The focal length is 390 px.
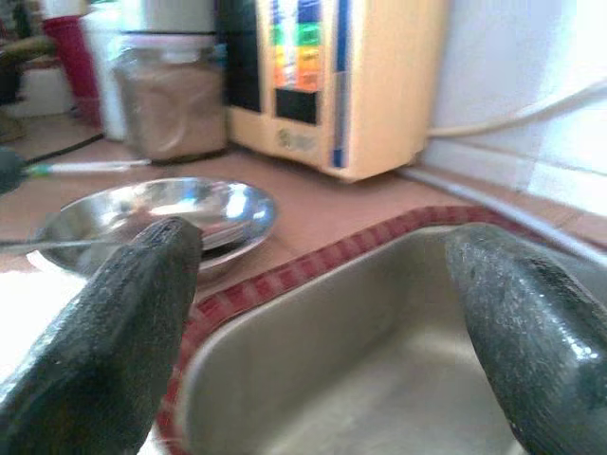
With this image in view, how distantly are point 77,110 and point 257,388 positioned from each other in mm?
600

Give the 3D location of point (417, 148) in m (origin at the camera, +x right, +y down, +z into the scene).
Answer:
(0.131, -0.084, 0.436)

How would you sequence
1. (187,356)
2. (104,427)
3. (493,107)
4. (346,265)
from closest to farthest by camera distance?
(104,427) < (187,356) < (346,265) < (493,107)

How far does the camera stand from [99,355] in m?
0.06

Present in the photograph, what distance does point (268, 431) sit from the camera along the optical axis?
302mm

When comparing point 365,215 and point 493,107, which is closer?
point 365,215

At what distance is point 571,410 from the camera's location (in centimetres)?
5.8

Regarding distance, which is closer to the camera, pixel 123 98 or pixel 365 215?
pixel 365 215

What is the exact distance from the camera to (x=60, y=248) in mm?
238

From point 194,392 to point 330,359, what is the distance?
14.8 centimetres

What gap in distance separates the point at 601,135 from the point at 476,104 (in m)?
0.12

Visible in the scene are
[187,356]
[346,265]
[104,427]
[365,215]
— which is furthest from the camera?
[365,215]

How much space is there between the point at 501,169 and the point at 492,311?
39.3cm

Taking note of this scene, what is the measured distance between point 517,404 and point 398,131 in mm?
349

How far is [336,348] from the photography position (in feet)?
1.07

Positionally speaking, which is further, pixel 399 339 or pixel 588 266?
pixel 399 339

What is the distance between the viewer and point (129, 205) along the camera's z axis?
31.7cm

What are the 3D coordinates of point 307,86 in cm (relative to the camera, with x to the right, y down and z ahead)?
(0.4, -13.3, 37.3)

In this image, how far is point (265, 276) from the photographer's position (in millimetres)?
265

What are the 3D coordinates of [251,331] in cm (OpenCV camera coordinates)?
(-3.4, 7.2, 25.0)

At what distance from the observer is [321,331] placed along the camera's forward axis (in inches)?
11.96

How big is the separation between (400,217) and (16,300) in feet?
0.97

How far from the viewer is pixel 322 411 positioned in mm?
331
